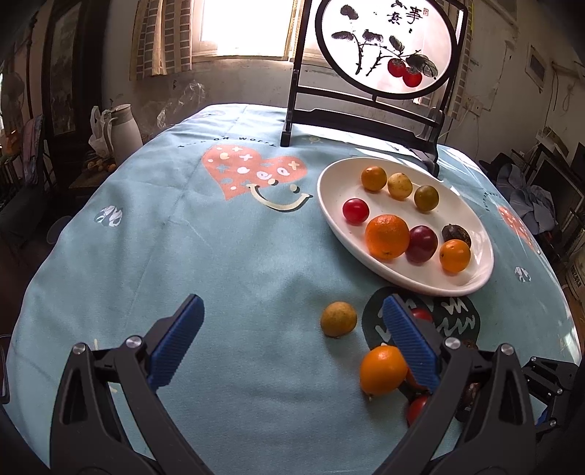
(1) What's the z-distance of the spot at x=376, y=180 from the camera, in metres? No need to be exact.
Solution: 0.30
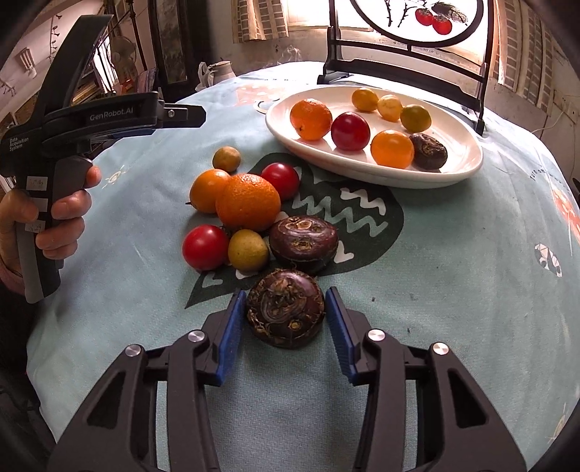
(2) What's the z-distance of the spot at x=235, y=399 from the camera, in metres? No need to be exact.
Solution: 0.09
